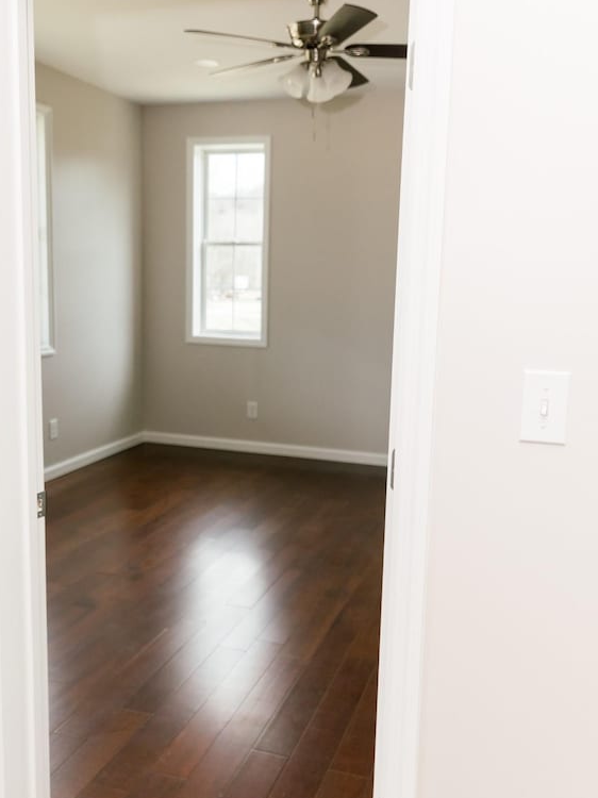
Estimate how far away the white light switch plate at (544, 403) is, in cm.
127.7
